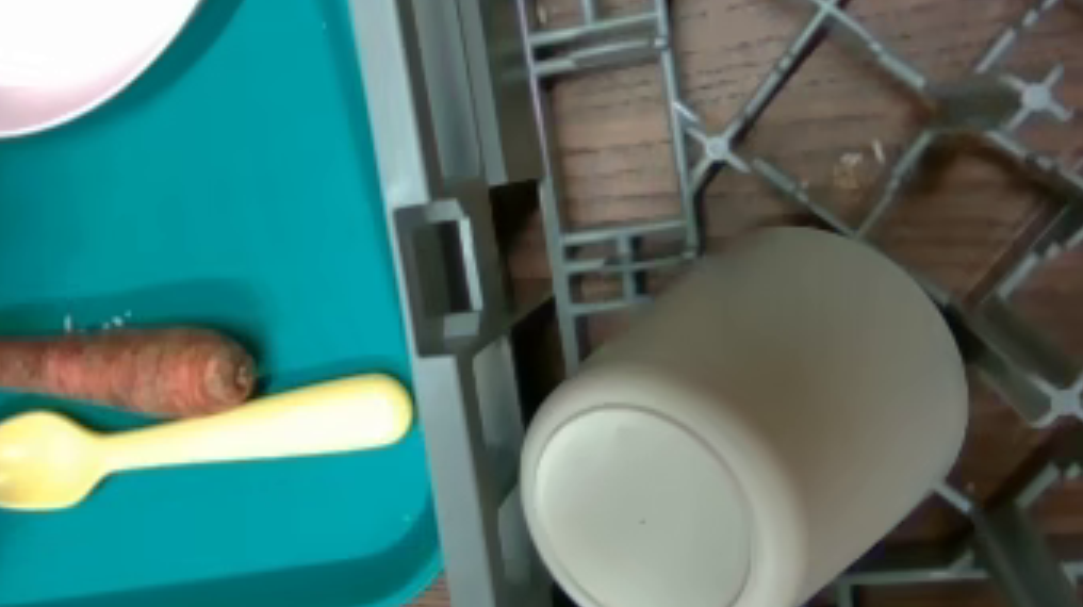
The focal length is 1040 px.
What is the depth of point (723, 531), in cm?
17.3
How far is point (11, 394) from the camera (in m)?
0.353
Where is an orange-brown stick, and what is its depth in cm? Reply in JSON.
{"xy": [170, 375], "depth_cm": 30.4}
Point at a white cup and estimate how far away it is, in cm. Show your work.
Location: (745, 439)
Edge pixels: (640, 316), (847, 564)
Apparent size = √((847 − 640)² + (564 − 316)²) = 323 px
Actual size ≈ 5.8 cm
Distance from the camera = focal length × actual size / apparent size = 1040 × 5.8 / 323 = 18.7 cm
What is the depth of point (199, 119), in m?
0.314
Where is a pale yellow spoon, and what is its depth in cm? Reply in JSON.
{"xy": [36, 461], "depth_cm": 33.9}
